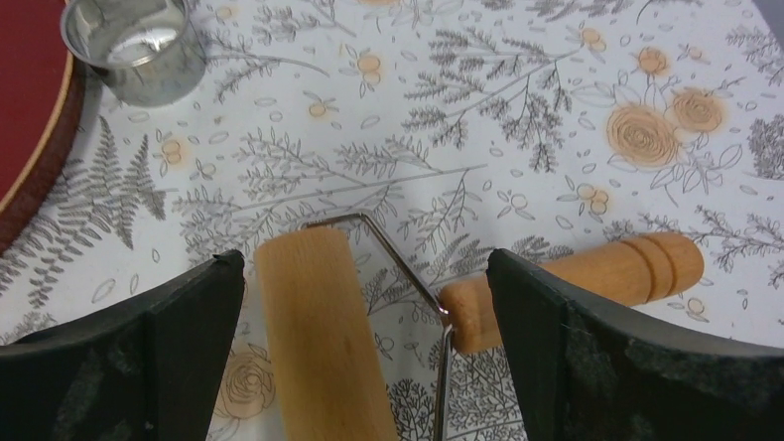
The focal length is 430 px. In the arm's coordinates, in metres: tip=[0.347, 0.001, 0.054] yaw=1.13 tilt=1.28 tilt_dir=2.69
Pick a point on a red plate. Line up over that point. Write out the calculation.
Red plate: at (11, 77)
Spot straight below the gripper: (363, 277)
Offset right in the picture ≈ -0.188 m
Offset up in the picture ≈ 0.110 m
Picture right, in the arm's axes = (cos(yaw), sin(yaw)) = (cos(1.13), sin(1.13)) = (0.427, 0.904)
Picture up, in the arm's axes = (-sin(yaw), cos(yaw)) = (-0.904, 0.427)
Move = offset right × picture right + offset up × picture up = -0.188 × (0.427, 0.904) + 0.110 × (-0.904, 0.427) = (-0.180, -0.123) m
Goal = tip + move = (0.347, 0.001) + (-0.180, -0.123) = (0.167, -0.122) m
Distance to move = √((-0.180)² + (-0.123)²) = 0.218 m
Lined up already (within 0.02 m)? 0.218 ≥ 0.02, so no
